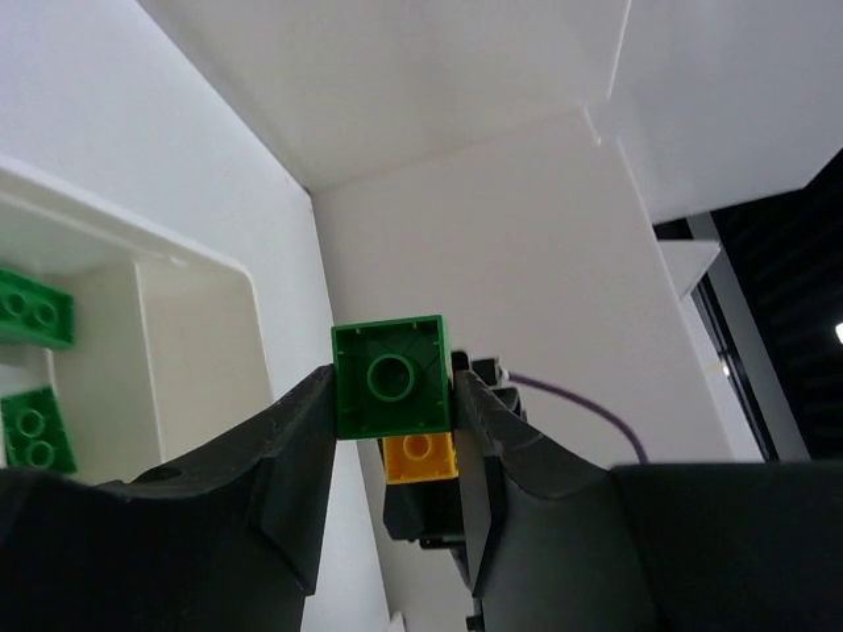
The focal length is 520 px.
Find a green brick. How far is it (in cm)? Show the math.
Position in the image: (390, 362)
Edge pixels: (389, 322), (395, 435)
Apparent size = √((395 - 389)² + (435 - 322)²) = 113 px
Physical size ≈ 3.2 cm
Depth = focal length · physical size / apparent size = 520 · 3.2 / 113 = 14.7 cm
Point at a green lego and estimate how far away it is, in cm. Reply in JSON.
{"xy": [36, 312], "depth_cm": 25.5}
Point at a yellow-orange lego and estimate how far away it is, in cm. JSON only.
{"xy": [416, 457], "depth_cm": 23.2}
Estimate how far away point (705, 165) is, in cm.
116.1
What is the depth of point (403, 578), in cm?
77.6
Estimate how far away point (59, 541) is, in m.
0.037
